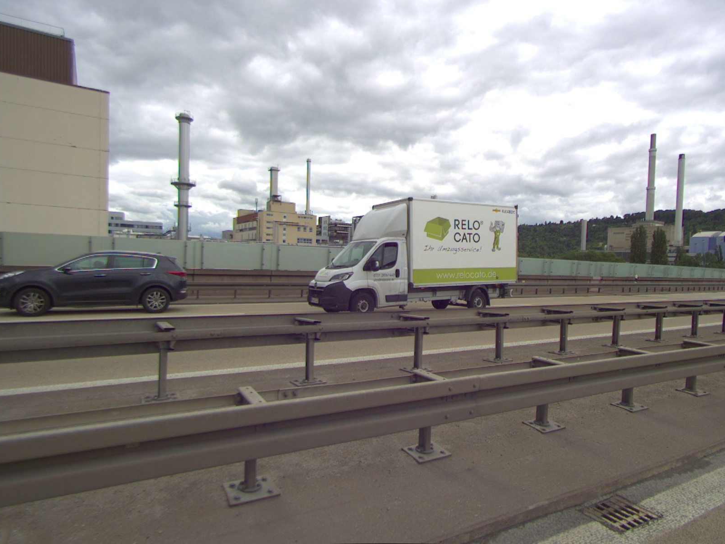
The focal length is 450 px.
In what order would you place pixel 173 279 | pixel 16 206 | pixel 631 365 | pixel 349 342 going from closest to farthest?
pixel 631 365
pixel 349 342
pixel 173 279
pixel 16 206

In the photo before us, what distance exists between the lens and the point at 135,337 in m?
3.73

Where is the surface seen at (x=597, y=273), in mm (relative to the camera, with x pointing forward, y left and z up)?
(30820, -16757, -96)

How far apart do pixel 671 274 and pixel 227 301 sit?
38.8 m

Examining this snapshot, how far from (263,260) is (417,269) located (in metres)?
8.52

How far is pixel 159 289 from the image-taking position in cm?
1265

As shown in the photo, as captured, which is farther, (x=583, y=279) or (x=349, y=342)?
(x=583, y=279)

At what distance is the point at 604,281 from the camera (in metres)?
29.2

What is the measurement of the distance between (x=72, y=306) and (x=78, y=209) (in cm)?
2355

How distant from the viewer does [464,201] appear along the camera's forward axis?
13.2 m

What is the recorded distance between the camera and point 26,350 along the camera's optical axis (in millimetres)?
3767

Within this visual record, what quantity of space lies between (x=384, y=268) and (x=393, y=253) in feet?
7.35

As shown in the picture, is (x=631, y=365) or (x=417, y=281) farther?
(x=417, y=281)

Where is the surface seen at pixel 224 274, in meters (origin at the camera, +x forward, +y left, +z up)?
(13.54, 4.07, -0.06)

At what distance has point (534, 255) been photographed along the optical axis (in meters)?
14.8

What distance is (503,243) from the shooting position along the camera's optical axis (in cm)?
1404

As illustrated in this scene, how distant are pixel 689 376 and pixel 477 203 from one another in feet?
29.1

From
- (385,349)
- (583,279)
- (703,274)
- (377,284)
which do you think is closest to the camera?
(385,349)

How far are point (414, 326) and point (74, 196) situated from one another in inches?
1367

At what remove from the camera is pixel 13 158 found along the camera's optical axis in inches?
1213

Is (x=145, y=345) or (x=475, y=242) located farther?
(x=475, y=242)

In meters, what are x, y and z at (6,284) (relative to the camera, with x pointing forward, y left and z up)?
(13.90, 10.52, -0.35)

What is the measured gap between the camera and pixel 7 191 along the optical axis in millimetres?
30692
